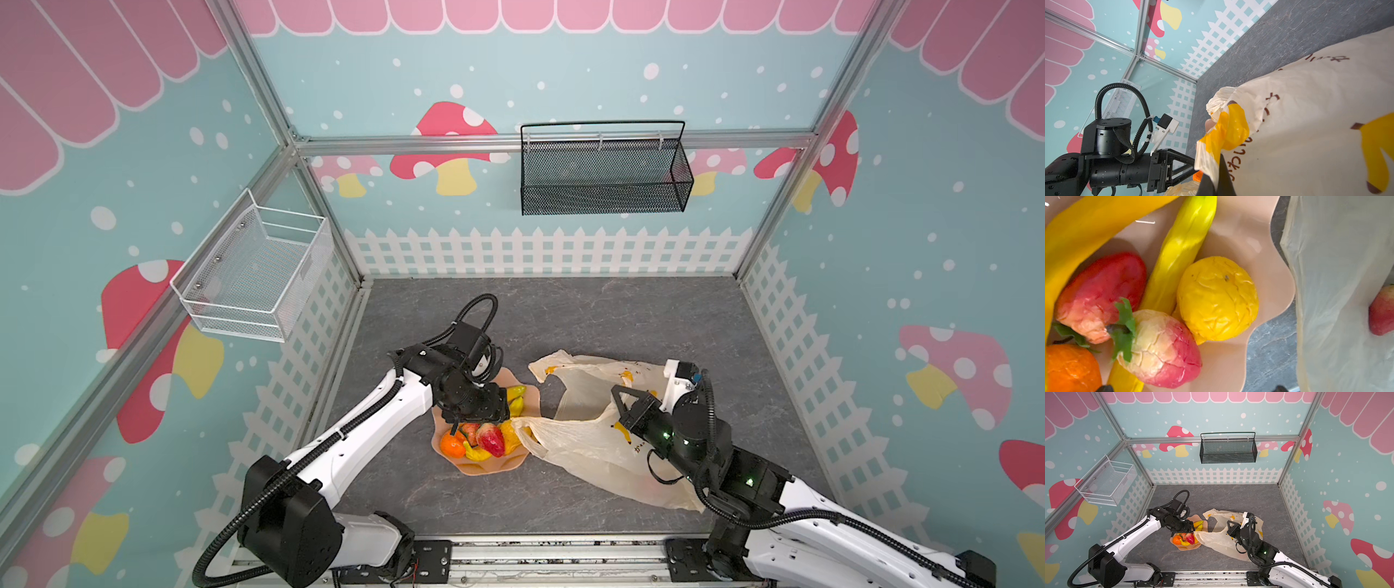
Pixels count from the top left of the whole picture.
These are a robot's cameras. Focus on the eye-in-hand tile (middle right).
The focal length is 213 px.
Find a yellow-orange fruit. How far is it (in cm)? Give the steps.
Position in the image: (1217, 296)
Opposite edges: (1194, 262), (1238, 334)
Span in pixels = sqrt((1238 - 1194)^2 + (334 - 262)^2) = 84 px
Real span ≈ 5.9 cm
Depth = focal length * real span / span in pixels = 213 * 5.9 / 84 = 15.0 cm
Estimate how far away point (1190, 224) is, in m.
0.164
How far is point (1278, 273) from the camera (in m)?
0.180
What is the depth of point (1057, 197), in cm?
15.3
